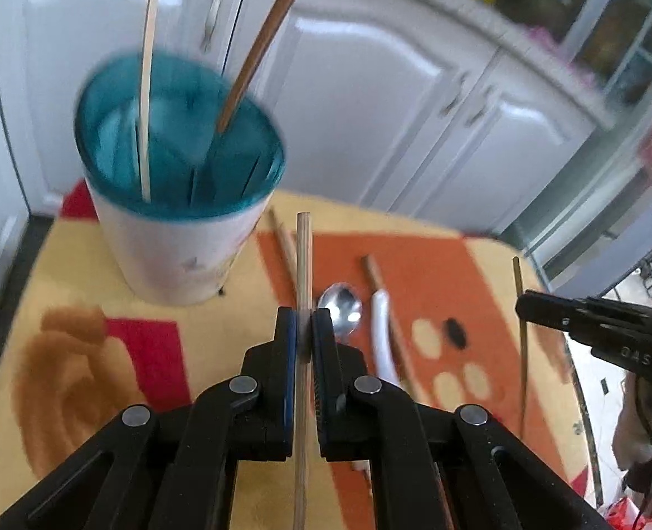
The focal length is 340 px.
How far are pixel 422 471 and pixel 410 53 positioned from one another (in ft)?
1.931

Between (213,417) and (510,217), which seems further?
(510,217)

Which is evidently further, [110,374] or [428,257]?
[428,257]

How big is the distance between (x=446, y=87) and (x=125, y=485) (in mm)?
668

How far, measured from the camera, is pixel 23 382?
15.2cm

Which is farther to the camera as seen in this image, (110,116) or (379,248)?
(379,248)

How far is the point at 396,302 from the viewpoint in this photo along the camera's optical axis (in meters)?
0.316

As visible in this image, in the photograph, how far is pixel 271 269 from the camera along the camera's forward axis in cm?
28.5

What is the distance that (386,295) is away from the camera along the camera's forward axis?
317 millimetres

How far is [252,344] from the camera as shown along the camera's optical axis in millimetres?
242

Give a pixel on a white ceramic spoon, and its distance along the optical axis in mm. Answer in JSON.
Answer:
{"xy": [381, 336], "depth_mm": 280}

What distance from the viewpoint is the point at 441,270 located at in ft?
1.205

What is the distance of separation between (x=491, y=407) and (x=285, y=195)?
29.7 centimetres

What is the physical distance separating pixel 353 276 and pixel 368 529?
0.712 ft

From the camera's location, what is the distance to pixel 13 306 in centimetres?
51.9

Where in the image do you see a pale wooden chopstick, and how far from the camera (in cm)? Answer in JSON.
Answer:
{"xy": [303, 258], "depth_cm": 14.0}

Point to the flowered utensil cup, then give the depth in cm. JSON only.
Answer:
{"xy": [178, 191], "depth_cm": 20.5}

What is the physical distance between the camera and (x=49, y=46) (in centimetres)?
32.9

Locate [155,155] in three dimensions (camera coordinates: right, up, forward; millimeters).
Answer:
(-112, 71, 197)

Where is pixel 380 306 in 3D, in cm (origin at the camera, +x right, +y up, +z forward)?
(4.7, -3.6, 29.0)
